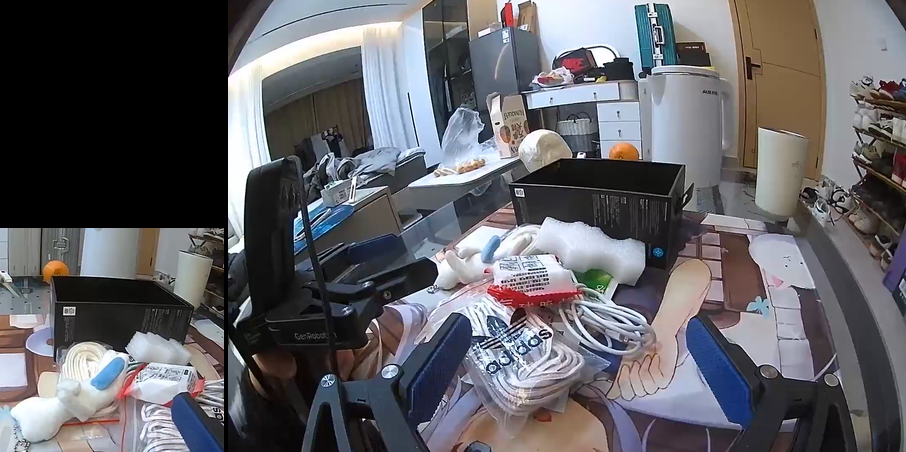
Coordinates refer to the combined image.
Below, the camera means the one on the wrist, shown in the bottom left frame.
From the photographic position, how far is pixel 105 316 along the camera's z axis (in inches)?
9.22

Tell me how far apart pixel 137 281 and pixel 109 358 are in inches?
7.40

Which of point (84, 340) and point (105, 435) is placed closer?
point (105, 435)

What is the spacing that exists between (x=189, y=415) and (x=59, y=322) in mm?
171

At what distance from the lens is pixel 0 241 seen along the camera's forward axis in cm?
162.6

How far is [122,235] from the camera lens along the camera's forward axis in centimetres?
45.8

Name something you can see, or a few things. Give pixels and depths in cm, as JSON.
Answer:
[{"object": "plush toy", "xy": [53, 411], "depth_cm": 16.1}, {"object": "open black box", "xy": [119, 310], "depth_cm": 23.4}]

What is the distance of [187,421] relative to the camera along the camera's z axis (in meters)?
0.097

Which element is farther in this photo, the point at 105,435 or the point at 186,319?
the point at 186,319

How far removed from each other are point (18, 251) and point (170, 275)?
5.683 ft

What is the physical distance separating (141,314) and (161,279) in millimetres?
2196

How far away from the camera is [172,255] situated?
2.460m

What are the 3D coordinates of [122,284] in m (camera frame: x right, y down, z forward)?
(0.018, -0.088, 0.344)

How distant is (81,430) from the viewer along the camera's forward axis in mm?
174

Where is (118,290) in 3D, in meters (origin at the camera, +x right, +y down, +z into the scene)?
(0.010, -0.078, 0.346)

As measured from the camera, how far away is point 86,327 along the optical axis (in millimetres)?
236

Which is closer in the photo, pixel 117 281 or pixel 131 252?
pixel 117 281

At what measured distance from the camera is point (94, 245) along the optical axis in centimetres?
47.6
